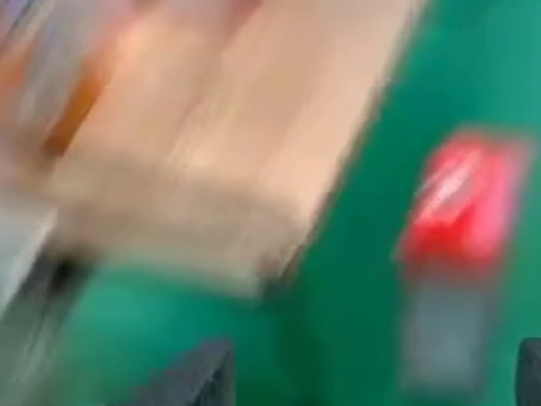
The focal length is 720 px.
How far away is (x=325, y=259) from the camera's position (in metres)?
0.462

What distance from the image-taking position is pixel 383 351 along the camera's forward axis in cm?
41.0

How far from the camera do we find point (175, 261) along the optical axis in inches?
11.42

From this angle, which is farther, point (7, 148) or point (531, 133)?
point (531, 133)

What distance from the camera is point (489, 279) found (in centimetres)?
30.4

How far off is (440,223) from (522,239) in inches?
6.41

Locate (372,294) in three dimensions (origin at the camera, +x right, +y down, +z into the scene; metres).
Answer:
(0.063, 0.057, 0.439)

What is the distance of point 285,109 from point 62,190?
109 millimetres

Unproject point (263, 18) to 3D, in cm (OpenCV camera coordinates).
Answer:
(-0.3, -9.9, 39.5)

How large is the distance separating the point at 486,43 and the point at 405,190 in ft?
0.572

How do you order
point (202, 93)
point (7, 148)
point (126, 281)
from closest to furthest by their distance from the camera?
point (7, 148) < point (202, 93) < point (126, 281)

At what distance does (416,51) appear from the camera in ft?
1.925

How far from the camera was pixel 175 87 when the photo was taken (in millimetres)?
366

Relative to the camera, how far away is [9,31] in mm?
302

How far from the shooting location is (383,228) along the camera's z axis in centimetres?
47.1

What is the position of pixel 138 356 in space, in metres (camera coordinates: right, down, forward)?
(-0.080, 0.093, 0.435)

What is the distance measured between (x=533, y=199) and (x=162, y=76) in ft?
0.837

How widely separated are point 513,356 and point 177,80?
0.781 ft

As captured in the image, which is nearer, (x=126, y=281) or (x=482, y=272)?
(x=482, y=272)

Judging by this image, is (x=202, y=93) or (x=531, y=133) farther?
(x=531, y=133)

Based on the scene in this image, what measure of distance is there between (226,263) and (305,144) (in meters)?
0.072

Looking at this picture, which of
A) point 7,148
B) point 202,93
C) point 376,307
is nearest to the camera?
point 7,148

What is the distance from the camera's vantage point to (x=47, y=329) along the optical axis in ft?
1.047
